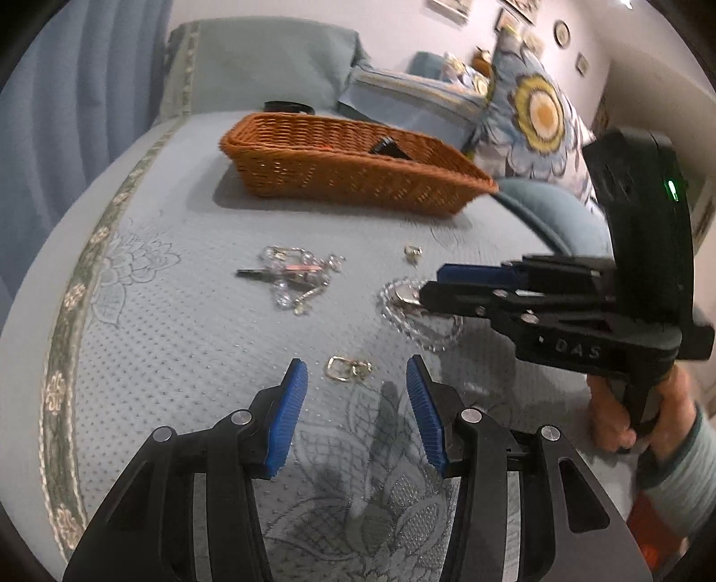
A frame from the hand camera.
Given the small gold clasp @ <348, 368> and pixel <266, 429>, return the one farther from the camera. small gold clasp @ <348, 368>
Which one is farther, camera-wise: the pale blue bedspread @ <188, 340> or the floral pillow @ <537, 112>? floral pillow
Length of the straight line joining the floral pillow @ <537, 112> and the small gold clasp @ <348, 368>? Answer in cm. 60.3
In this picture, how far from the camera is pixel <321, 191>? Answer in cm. 25.3
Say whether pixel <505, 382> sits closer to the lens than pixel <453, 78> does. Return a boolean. True
